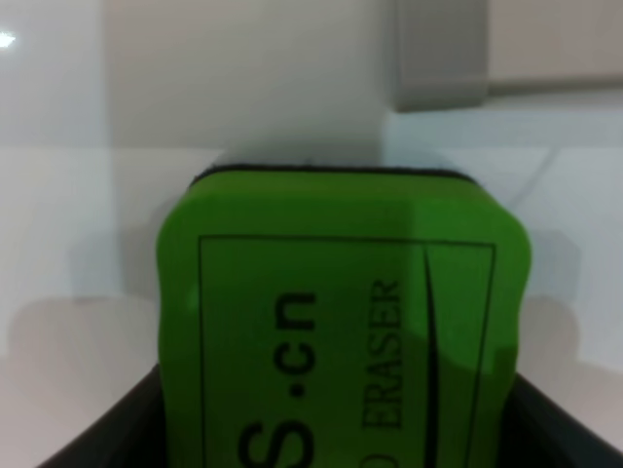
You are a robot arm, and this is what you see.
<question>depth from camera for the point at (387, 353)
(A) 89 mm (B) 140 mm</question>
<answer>A</answer>
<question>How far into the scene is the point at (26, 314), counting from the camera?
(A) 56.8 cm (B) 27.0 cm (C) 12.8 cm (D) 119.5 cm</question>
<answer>C</answer>
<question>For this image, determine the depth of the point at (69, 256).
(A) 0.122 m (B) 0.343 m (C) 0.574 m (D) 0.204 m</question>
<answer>A</answer>
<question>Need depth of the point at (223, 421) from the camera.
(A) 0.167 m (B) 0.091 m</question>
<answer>B</answer>
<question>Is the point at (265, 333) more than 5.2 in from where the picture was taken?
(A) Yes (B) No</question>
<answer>B</answer>
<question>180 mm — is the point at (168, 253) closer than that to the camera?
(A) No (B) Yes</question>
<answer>B</answer>
